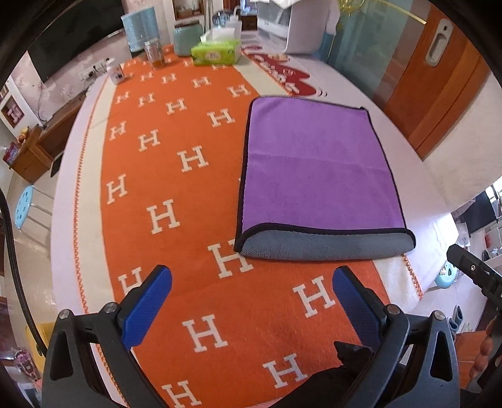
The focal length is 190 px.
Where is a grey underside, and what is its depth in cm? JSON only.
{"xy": [286, 245], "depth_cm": 23.4}
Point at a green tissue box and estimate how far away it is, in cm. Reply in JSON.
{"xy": [225, 53], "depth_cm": 40.1}
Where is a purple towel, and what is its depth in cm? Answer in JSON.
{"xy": [317, 194], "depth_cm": 27.5}
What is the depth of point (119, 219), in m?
0.258
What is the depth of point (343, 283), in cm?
9.5
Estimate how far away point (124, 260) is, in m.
0.235
